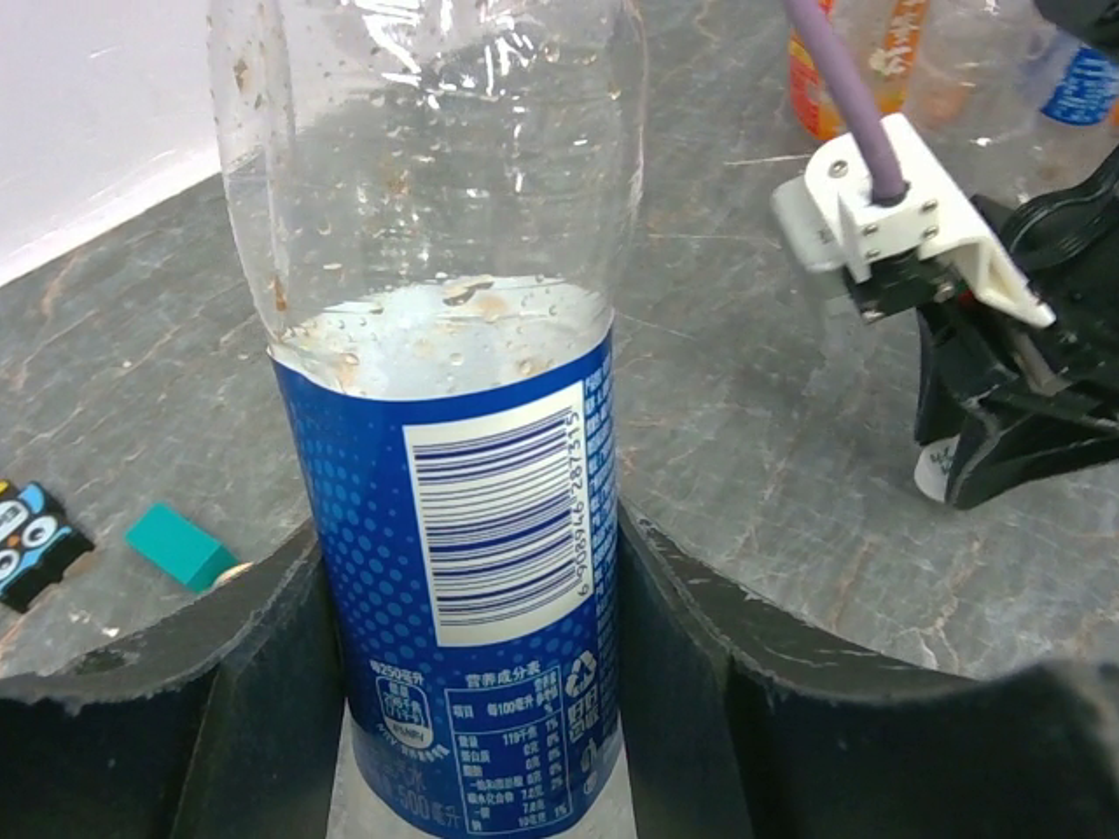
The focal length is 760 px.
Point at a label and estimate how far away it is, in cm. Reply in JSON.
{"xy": [458, 481], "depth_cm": 9.2}
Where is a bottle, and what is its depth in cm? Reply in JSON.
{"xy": [429, 121], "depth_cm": 8.5}
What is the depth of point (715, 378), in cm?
40.6
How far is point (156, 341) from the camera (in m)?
0.488
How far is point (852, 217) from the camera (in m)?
0.204
